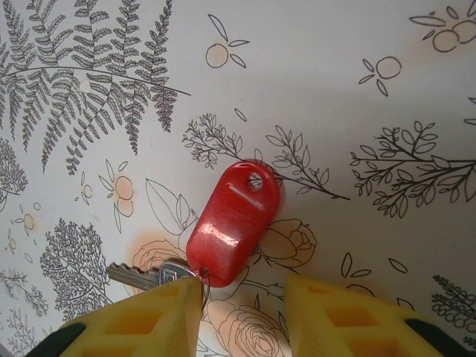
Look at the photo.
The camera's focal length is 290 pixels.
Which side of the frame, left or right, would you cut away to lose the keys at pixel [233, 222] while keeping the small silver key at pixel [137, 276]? right
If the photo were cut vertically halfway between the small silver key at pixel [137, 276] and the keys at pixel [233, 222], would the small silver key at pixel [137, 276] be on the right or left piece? left
